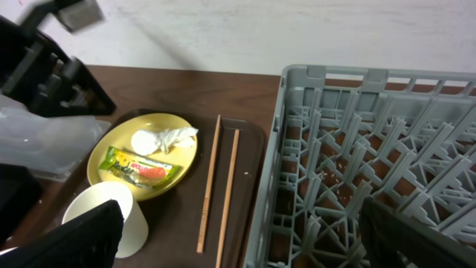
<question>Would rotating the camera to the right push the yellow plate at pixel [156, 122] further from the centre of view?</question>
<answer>Yes.</answer>
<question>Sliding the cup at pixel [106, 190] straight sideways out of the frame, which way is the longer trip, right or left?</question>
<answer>Right.</answer>
